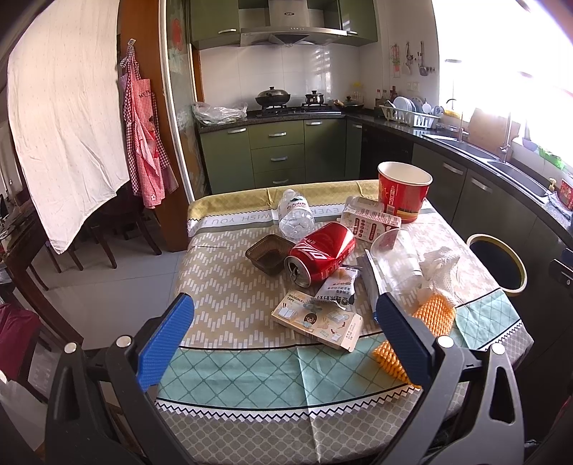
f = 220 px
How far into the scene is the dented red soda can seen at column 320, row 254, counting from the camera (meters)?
0.31 meters or so.
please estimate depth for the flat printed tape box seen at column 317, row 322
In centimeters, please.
Maybe 27 centimeters.
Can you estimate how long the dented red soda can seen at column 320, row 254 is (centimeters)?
I'd say 12 centimeters.
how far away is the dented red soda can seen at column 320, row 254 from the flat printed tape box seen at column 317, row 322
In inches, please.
4 inches
